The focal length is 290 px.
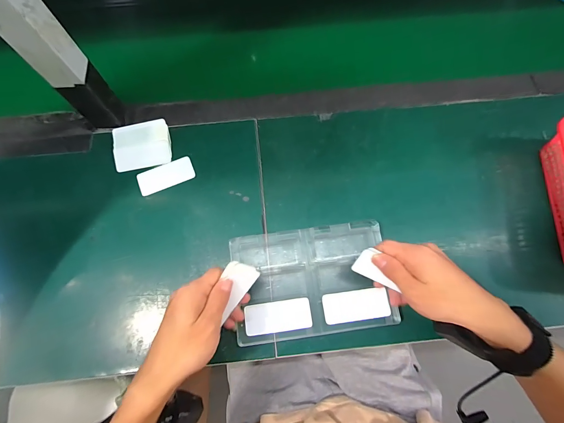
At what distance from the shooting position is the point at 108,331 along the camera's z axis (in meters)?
0.369

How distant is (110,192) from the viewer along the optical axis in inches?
16.78

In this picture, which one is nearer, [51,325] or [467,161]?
[51,325]

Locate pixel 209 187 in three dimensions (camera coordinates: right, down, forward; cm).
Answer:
(-10.8, -3.6, 42.8)

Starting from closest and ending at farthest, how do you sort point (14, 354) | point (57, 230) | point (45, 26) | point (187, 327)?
point (187, 327)
point (45, 26)
point (14, 354)
point (57, 230)

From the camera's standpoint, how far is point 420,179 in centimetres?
42.5

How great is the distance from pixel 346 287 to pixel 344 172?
6.57 inches

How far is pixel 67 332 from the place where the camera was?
14.35 inches

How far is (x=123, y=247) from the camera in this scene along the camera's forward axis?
0.401m

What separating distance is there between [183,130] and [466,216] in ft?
1.452

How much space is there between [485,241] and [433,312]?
191 millimetres

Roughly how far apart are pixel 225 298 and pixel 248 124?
28.1 cm

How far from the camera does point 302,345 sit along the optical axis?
36.4 centimetres

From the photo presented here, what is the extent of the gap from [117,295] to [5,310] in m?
0.136

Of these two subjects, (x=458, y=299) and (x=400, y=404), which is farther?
(x=400, y=404)

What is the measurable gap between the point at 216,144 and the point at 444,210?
1.164 ft

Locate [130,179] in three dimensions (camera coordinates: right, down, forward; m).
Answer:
(-0.228, -0.048, 0.430)

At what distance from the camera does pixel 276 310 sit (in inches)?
14.21

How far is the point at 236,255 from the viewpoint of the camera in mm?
387

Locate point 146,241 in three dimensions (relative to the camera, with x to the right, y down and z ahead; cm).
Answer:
(-19.1, 4.3, 40.5)

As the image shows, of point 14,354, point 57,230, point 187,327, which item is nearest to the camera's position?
point 187,327

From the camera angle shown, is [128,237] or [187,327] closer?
[187,327]

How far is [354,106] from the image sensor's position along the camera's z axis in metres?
0.459
